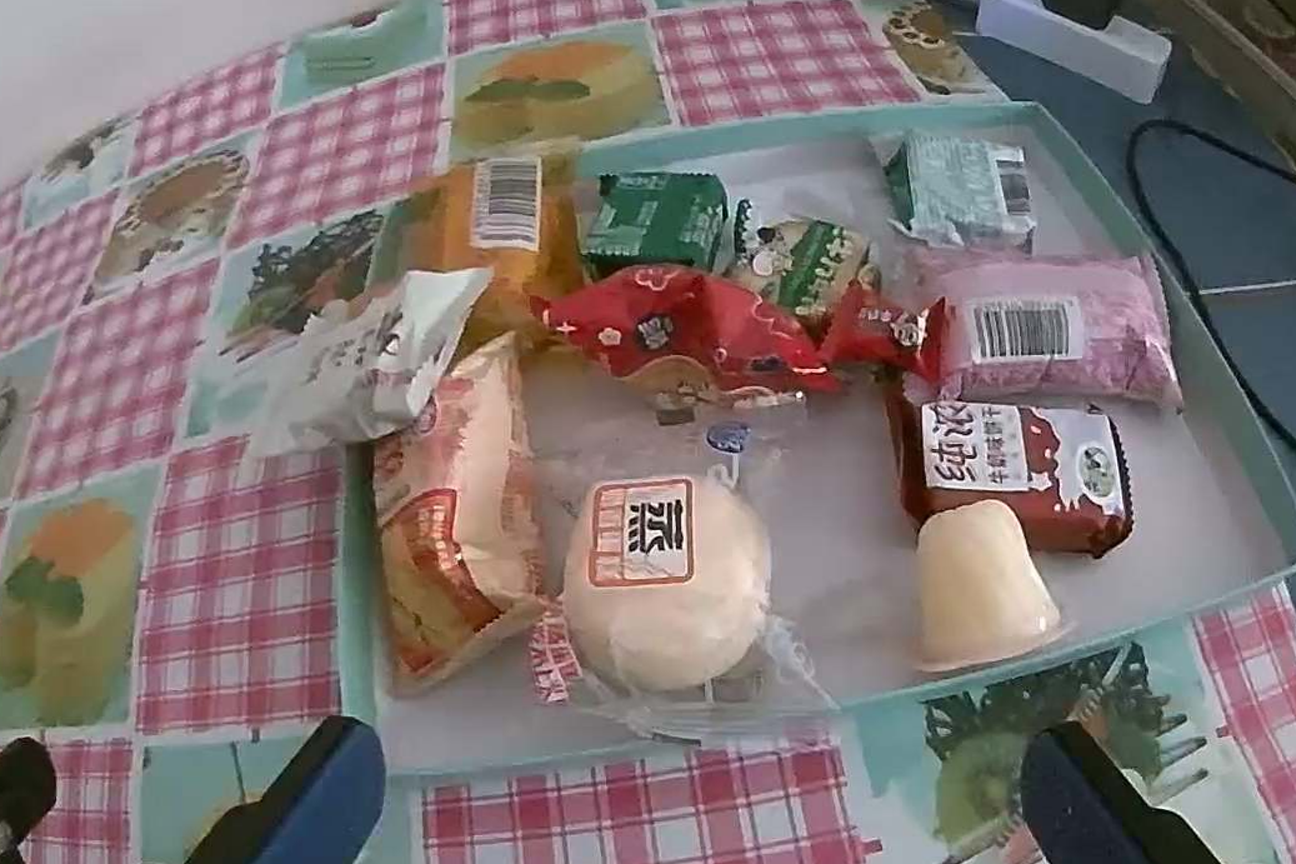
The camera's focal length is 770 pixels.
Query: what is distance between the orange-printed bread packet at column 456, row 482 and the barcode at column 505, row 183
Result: 12.4 centimetres.
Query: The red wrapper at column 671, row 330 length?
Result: 7.9 centimetres.
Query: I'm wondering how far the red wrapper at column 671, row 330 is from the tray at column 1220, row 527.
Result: 19.5 centimetres.
